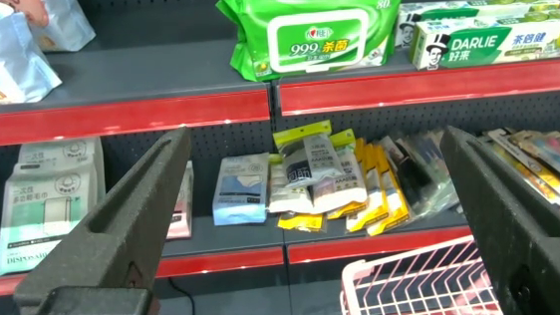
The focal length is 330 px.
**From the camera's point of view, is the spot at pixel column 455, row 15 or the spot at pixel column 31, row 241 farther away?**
The spot at pixel column 31, row 241

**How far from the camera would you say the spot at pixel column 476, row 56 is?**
41.6 centimeters

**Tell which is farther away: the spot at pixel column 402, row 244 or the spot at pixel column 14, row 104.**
The spot at pixel column 402, row 244

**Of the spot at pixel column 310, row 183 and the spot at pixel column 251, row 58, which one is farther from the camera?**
The spot at pixel column 310, row 183

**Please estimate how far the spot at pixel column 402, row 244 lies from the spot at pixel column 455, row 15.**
49.7 centimeters

